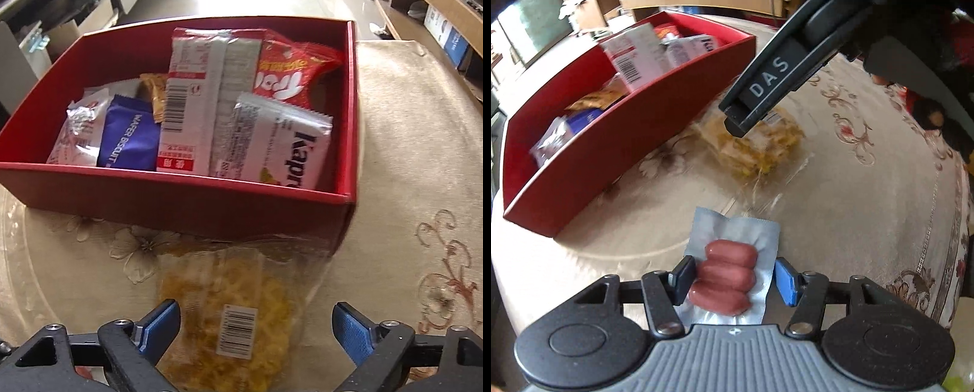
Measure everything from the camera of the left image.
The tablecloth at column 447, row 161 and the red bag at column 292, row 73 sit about 0.142 m from each other.
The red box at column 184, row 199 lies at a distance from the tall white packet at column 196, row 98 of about 0.068 m.
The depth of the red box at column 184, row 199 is 0.165 m.
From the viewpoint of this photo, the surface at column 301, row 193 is 0.138 m away.
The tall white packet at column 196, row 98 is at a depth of 0.189 m.
